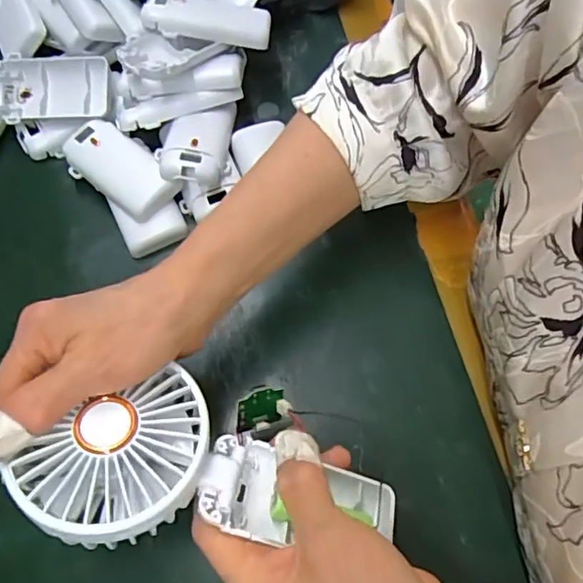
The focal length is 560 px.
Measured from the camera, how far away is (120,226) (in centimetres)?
38.8

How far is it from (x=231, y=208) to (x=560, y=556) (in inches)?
8.19

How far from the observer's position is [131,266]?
15.38 inches

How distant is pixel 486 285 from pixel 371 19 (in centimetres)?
30.3

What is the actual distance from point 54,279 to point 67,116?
0.412 feet

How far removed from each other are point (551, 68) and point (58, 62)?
339 millimetres

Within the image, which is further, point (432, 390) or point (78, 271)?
point (78, 271)

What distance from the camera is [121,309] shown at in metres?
0.240

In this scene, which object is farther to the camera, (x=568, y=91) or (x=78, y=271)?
(x=78, y=271)

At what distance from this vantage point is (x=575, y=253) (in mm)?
225

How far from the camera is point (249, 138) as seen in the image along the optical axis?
0.416 metres

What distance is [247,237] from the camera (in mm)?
269

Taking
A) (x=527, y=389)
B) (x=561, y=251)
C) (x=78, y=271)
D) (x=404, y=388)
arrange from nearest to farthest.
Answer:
(x=561, y=251) < (x=527, y=389) < (x=404, y=388) < (x=78, y=271)

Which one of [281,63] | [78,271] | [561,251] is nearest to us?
[561,251]

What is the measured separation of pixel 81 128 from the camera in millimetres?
406

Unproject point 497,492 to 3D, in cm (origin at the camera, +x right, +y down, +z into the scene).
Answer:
(11.6, 11.4, 32.2)

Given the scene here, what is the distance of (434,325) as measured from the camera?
0.366m

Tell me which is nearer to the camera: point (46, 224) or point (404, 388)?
point (404, 388)

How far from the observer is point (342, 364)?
0.352 metres

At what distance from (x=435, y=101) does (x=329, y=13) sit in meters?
0.224

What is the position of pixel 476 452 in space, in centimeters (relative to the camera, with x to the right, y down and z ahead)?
(10.9, 9.5, 33.5)

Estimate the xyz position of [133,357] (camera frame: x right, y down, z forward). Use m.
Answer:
(-0.069, 0.028, 0.239)

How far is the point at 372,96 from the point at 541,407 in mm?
171
